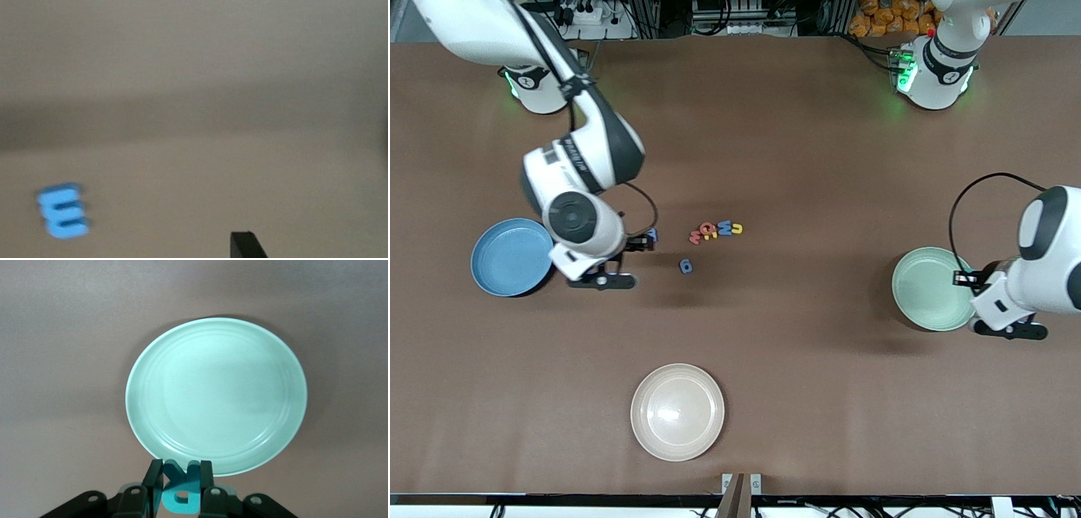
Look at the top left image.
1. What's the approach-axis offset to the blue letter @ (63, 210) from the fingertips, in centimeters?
About 12.1 cm, forward only.
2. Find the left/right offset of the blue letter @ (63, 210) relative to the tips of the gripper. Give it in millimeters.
Approximately 29 mm to the left.
